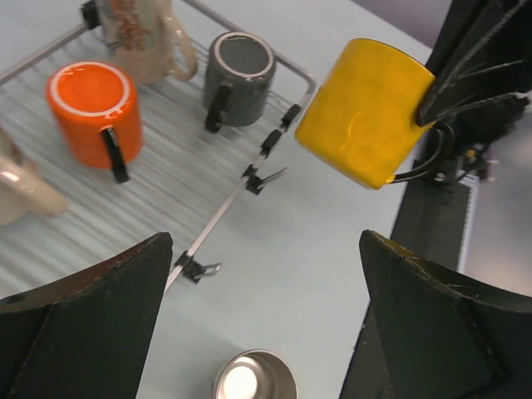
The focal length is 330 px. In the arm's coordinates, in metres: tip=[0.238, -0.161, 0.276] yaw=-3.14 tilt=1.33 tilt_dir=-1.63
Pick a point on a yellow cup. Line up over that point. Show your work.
Yellow cup: pixel (357, 125)
Going straight down, the gripper lands at: (212, 310)
Error right in the image ≈ 0.071 m
Error up in the image ≈ 0.097 m
Image right, in the arm's axes = (cos(yaw), sin(yaw)) = (cos(-3.14), sin(-3.14)) = (-1.000, -0.002)
Image up, in the arm's axes = (-sin(yaw), cos(yaw)) = (0.002, -1.000)
Move = error right × image right + error up × image up = 0.071 × (-1.000, -0.002) + 0.097 × (0.002, -1.000) = (-0.071, -0.097) m
Target = tip + move = (0.238, -0.161) + (-0.071, -0.097) = (0.167, -0.258) m
Distance to move = √((-0.071)² + (-0.097)²) = 0.120 m
Lined up before moving (within 0.02 m)? 0.120 ≥ 0.02, so no
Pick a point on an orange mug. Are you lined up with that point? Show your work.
Orange mug: pixel (93, 99)
Going straight down, the gripper lands at: (212, 310)
Error right in the image ≈ -0.141 m
Error up in the image ≈ 0.178 m
Image right, in the arm's axes = (cos(yaw), sin(yaw)) = (cos(-3.14), sin(-3.14)) = (-1.000, -0.002)
Image up, in the arm's axes = (-sin(yaw), cos(yaw)) = (0.002, -1.000)
Move = error right × image right + error up × image up = -0.141 × (-1.000, -0.002) + 0.178 × (0.002, -1.000) = (0.141, -0.178) m
Target = tip + move = (0.238, -0.161) + (0.141, -0.178) = (0.379, -0.339) m
Distance to move = √(0.141² + (-0.178)²) = 0.227 m
Lined up (within 0.02 m)? 0.227 ≥ 0.02, so no
